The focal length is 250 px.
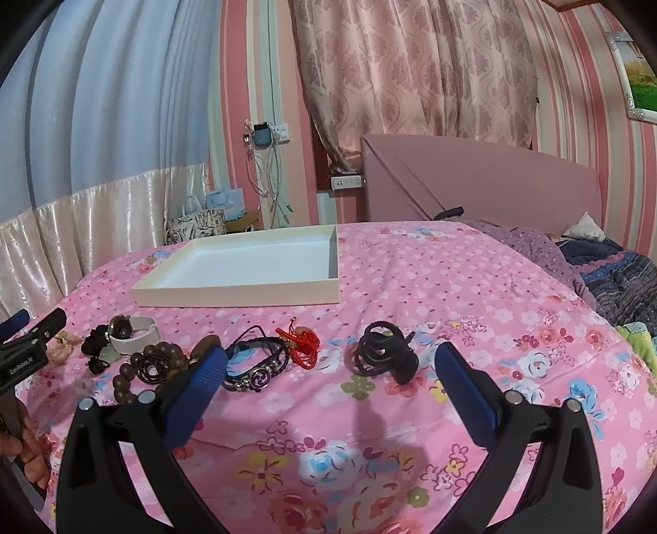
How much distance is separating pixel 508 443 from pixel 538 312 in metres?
0.279

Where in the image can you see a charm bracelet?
(256, 363)

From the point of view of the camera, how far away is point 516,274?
1.042ft

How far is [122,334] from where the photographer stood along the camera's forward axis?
234mm

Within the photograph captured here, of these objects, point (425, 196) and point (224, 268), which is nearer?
point (224, 268)

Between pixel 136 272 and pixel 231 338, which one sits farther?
pixel 136 272

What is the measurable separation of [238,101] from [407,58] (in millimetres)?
854

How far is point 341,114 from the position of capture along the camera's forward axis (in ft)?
3.385

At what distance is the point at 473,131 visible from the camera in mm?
1046

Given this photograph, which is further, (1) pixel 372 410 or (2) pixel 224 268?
(2) pixel 224 268

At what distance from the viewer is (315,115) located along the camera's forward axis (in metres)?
1.006

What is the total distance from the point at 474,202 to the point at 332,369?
4.010 feet

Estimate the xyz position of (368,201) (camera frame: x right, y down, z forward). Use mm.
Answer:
(178, -304, 1091)

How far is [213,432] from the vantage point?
0.145 metres

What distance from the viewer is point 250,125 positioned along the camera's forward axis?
1047mm

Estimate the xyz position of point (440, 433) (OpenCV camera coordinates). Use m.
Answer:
(0.076, 0.112, 0.133)

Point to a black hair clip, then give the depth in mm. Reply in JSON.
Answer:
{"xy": [383, 355], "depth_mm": 188}

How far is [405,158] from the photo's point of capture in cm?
104.8

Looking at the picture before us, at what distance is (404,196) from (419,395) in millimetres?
1046
